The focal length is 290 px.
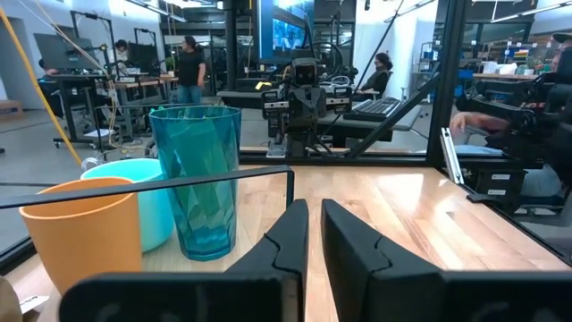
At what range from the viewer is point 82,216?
0.673 feet

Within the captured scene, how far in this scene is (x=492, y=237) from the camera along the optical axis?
17.33 inches

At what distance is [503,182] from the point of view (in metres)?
0.763

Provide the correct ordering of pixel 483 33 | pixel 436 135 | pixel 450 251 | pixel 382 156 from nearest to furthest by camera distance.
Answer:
pixel 450 251 → pixel 436 135 → pixel 382 156 → pixel 483 33

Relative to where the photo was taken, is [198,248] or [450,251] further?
[450,251]

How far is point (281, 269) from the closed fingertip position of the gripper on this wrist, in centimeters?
5.3

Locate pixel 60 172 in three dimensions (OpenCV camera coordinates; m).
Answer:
(-2.544, 0.096, 3.190)

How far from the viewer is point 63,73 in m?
4.046

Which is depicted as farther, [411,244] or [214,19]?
[214,19]

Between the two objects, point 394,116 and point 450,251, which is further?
point 394,116

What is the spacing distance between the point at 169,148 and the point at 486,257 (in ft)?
1.413

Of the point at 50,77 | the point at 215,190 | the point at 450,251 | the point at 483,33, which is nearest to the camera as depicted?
the point at 215,190

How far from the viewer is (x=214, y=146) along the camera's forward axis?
0.288 m

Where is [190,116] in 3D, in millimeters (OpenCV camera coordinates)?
(-109, -53, 324)

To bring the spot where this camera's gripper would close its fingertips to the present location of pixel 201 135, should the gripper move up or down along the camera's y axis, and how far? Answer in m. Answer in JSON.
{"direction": "up", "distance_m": 0.046}

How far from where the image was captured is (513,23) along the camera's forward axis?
4.459 metres

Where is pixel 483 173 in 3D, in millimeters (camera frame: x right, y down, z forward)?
(519, 25, 759)

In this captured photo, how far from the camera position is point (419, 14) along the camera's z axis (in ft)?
15.415

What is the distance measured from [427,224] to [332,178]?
24.8cm

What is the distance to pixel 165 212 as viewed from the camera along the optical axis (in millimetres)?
341

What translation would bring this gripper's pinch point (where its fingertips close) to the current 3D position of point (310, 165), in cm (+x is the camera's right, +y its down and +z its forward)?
(5.0, -1.5, 66.5)

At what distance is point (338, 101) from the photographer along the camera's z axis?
23.74 inches

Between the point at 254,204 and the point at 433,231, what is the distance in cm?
31.3

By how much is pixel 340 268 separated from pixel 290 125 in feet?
2.256

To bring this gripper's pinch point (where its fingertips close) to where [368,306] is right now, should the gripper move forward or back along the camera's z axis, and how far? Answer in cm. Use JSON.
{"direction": "back", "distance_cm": 4.9}

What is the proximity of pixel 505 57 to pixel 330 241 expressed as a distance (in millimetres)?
5750

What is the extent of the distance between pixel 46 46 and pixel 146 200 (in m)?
4.889
